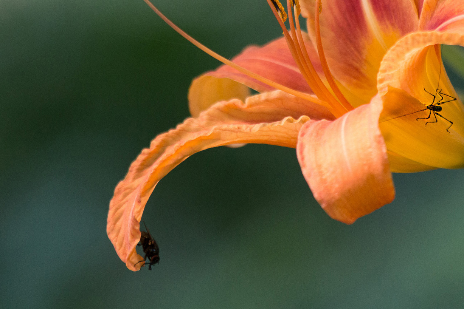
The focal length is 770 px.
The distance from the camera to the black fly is 16 centimetres.
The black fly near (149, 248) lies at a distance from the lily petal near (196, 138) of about 3 centimetres.
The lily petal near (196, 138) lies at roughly 14 centimetres from the camera.
